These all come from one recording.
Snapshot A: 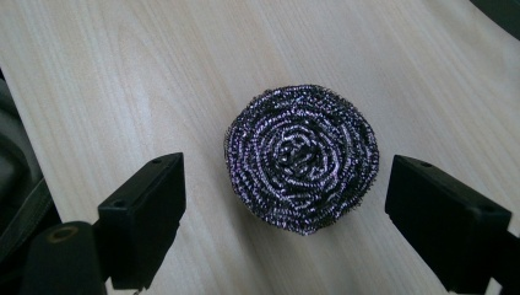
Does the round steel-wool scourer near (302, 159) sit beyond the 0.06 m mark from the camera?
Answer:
yes
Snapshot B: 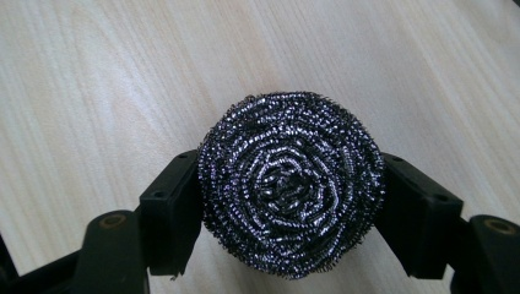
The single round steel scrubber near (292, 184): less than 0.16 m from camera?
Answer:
yes
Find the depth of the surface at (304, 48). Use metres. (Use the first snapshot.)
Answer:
0.140
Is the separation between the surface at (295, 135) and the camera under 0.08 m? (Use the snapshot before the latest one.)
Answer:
no
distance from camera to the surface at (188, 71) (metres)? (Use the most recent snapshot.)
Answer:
0.116
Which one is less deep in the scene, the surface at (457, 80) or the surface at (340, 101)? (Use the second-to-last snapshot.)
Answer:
surface at (340, 101)
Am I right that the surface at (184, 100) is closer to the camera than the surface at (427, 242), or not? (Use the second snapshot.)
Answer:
no
